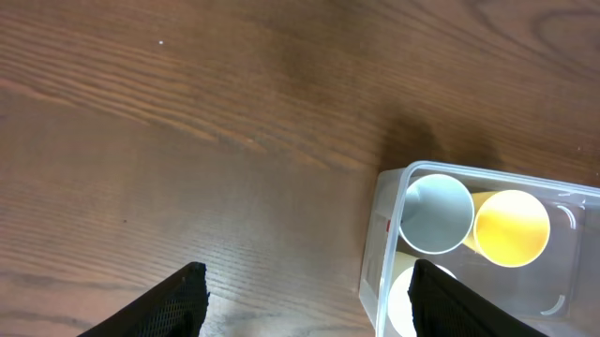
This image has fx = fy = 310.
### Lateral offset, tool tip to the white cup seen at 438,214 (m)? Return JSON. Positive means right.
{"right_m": 0.149}

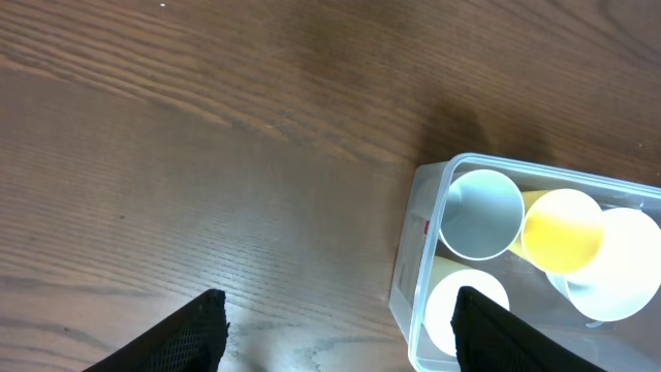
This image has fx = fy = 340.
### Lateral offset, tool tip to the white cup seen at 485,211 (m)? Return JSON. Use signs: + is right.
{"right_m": 0.147}

